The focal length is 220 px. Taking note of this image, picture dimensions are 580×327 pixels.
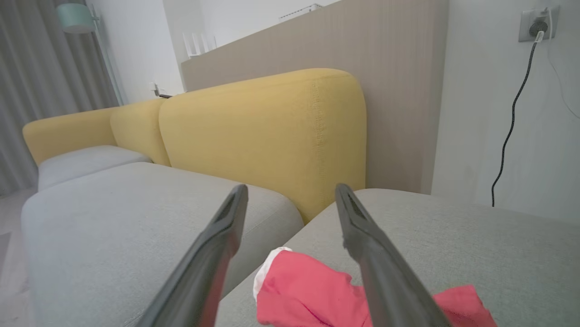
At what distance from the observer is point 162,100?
1328 millimetres

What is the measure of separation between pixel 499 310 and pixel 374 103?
2.190ft

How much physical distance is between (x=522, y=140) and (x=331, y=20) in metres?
0.81

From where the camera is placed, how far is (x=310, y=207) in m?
0.68

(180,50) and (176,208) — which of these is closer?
(176,208)

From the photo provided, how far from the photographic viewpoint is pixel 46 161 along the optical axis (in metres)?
1.67

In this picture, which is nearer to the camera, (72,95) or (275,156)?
(275,156)

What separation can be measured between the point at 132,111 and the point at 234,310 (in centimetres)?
173.1

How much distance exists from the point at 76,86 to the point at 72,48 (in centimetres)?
40.6

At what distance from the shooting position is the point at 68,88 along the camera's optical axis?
7.780 feet

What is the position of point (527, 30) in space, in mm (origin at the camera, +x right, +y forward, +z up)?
(749, 645, 454)

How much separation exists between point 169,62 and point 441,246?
1.88m

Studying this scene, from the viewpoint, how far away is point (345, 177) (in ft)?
2.29

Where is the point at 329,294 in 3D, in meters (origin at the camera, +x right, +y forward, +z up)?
(0.038, 0.214, -0.117)

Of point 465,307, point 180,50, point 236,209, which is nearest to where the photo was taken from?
point 236,209

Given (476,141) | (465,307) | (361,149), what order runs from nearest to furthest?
(465,307)
(361,149)
(476,141)

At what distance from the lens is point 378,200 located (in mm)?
511

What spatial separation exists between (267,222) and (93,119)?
7.554 feet

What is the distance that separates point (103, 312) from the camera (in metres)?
0.33

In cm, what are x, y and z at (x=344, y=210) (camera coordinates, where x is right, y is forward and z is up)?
(2.3, 9.5, -1.6)

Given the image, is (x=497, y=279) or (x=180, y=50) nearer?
(x=497, y=279)

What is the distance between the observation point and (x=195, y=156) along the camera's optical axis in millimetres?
1073

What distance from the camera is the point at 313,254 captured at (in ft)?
1.19
